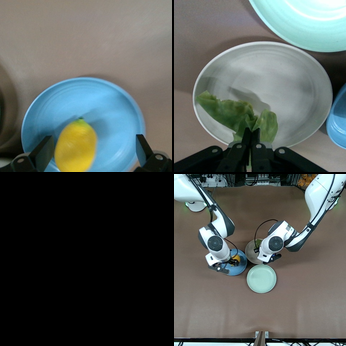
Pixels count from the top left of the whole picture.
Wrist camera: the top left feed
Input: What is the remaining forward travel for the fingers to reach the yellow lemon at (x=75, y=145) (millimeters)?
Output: 32 millimeters
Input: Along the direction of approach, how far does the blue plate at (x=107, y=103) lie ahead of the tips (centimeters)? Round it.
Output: 7 centimeters
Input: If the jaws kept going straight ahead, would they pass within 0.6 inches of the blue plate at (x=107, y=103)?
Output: no
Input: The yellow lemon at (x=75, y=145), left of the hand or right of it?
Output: left
